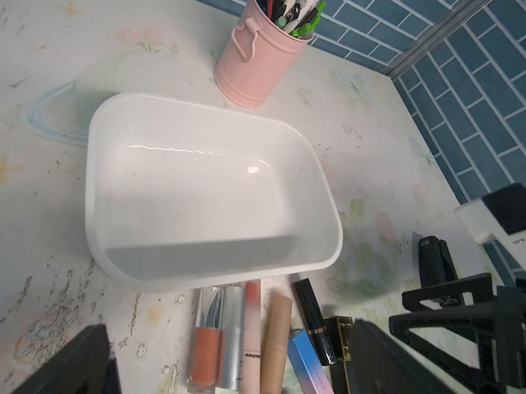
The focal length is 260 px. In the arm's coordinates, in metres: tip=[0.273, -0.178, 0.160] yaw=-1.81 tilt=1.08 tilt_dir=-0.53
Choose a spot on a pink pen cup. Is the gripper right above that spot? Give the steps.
Pink pen cup: pixel (261, 53)
Spot straight below the gripper: (140, 337)
Offset right in the picture ≈ 0.081 m
Offset up in the picture ≈ 0.286 m
Picture right, in the arm's axes = (cos(yaw), sin(yaw)) = (cos(-1.81), sin(-1.81)) = (-0.237, -0.972)
Picture up, in the arm's axes = (-sin(yaw), cos(yaw)) = (0.972, -0.237)
Move = offset right × picture right + offset up × picture up = 0.081 × (-0.237, -0.972) + 0.286 × (0.972, -0.237) = (0.259, -0.147) m
Target = tip + move = (0.273, -0.178) + (0.259, -0.147) = (0.532, -0.325) m
Distance to move = √(0.259² + (-0.147)²) = 0.298 m
Lined up (within 0.02 m)? 0.298 ≥ 0.02, so no
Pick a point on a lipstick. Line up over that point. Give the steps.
Lipstick: pixel (302, 286)
Spot straight below the gripper: (140, 337)
Offset right in the picture ≈ 0.160 m
Offset up in the picture ≈ 0.045 m
Picture right, in the arm's axes = (cos(yaw), sin(yaw)) = (cos(-1.81), sin(-1.81)) = (-0.237, -0.972)
Picture up, in the arm's axes = (-sin(yaw), cos(yaw)) = (0.972, -0.237)
Move = offset right × picture right + offset up × picture up = 0.160 × (-0.237, -0.972) + 0.045 × (0.972, -0.237) = (0.006, -0.166) m
Target = tip + move = (0.273, -0.178) + (0.006, -0.166) = (0.279, -0.344) m
Distance to move = √(0.006² + (-0.166)²) = 0.166 m
Lined up before moving (within 0.02 m)? 0.166 ≥ 0.02, so no
